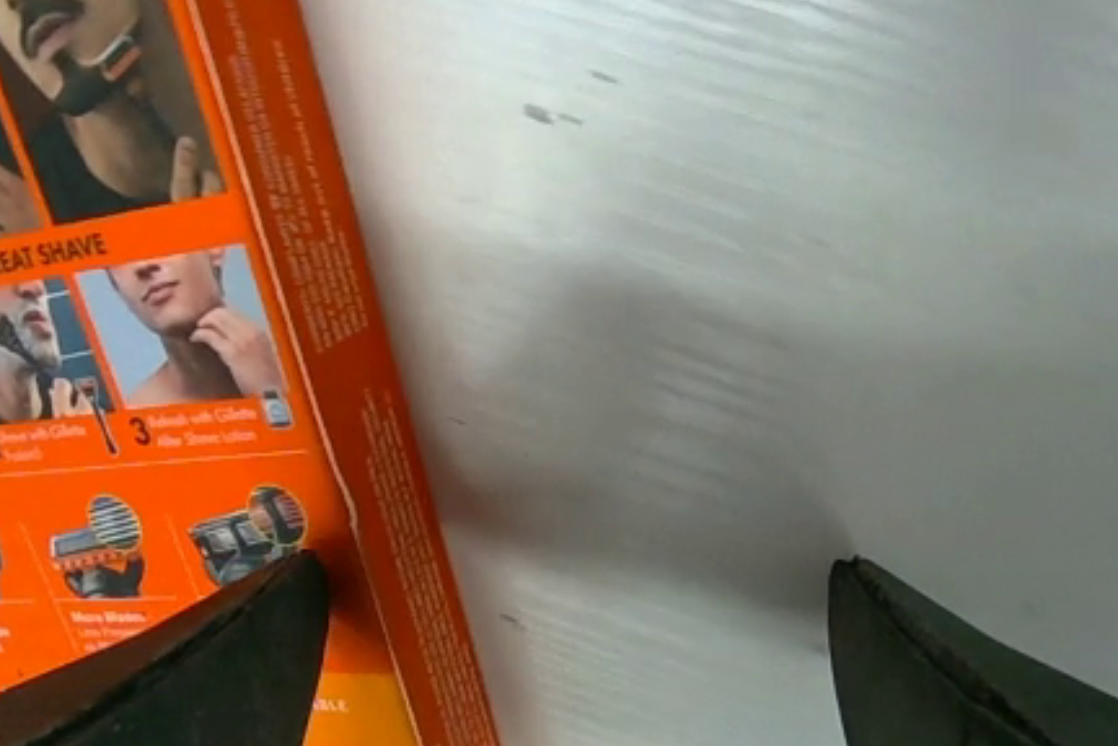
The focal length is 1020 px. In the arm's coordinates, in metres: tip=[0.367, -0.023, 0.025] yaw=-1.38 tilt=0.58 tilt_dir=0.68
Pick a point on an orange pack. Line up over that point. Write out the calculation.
Orange pack: at (97, 353)
Where the gripper would land: (618, 529)
Offset right in the image ≈ -0.068 m
Offset up in the image ≈ 0.032 m
Image right, in the arm's axes = (cos(yaw), sin(yaw)) = (cos(-1.38), sin(-1.38)) = (0.190, -0.982)
Image up, in the arm's axes = (-sin(yaw), cos(yaw)) = (0.982, 0.190)
Move = offset right * image right + offset up * image up = -0.068 * (0.190, -0.982) + 0.032 * (0.982, 0.190) = (0.019, 0.073) m
New position = tip + move = (0.367, -0.023) + (0.019, 0.073) = (0.386, 0.050) m
Distance to move = sqrt(0.019^2 + 0.073^2) = 0.075 m
Lined up before moving (within 0.02 m)? 0.075 >= 0.02, so no
